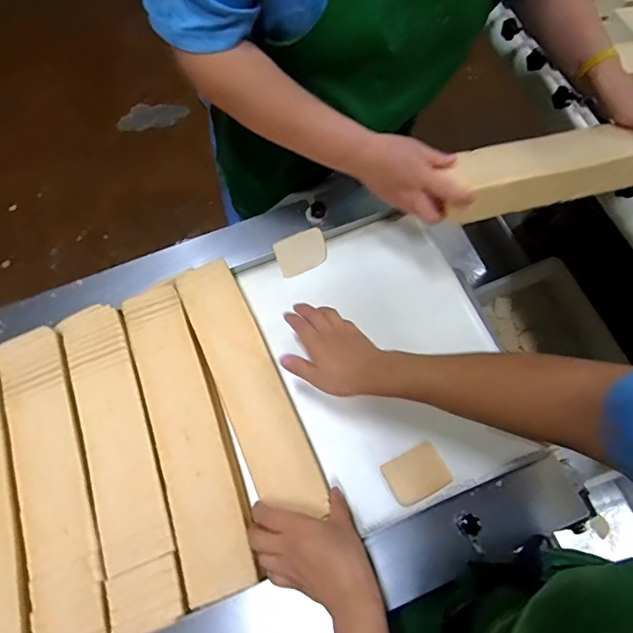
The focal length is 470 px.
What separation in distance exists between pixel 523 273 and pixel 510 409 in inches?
48.83

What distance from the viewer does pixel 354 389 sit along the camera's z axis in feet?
1.704

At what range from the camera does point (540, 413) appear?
0.415 meters

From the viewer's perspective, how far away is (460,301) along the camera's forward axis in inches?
27.03

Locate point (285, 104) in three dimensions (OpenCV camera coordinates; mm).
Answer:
(-36, -242, 534)

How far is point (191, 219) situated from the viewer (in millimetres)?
1907

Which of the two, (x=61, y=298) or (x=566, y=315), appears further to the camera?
(x=566, y=315)

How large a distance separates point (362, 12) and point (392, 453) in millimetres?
522

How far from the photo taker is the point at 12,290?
68.66 inches

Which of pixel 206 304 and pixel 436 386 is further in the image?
pixel 206 304

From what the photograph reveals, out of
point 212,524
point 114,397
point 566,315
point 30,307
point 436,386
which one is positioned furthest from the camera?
point 566,315

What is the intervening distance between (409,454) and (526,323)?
1.174 metres

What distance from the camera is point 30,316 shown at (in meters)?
0.671

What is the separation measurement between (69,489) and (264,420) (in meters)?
0.235

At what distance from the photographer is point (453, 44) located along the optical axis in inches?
23.03

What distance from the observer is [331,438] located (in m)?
0.607

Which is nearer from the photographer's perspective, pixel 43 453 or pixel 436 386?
pixel 436 386

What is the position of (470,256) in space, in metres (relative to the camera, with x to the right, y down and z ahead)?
(0.577, -0.227, 1.760)

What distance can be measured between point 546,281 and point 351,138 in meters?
1.208

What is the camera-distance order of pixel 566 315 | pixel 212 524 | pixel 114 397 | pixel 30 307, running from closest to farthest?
pixel 212 524
pixel 114 397
pixel 30 307
pixel 566 315

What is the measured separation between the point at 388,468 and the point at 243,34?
535 mm

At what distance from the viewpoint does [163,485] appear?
54.0cm

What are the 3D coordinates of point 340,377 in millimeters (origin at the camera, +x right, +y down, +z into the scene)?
(27, 69, 529)
